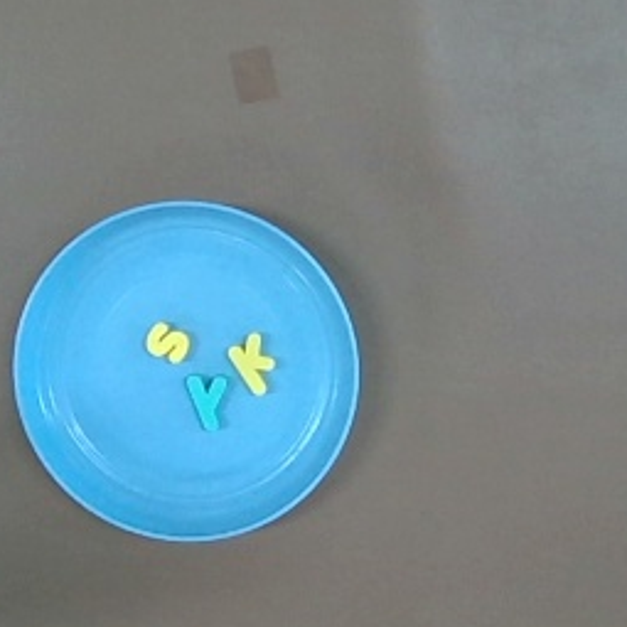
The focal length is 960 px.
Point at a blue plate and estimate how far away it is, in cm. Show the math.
Position in the image: (148, 426)
Edges: (15, 371), (357, 371)
Size in pixels = 357 - 15 = 342 px
True size ≈ 19.6 cm
Distance = focal length × true size / size in pixels = 960 × 19.6 / 342 = 55.0 cm
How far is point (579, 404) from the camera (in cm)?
57.6
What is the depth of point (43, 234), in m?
0.56
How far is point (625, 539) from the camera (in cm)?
58.7
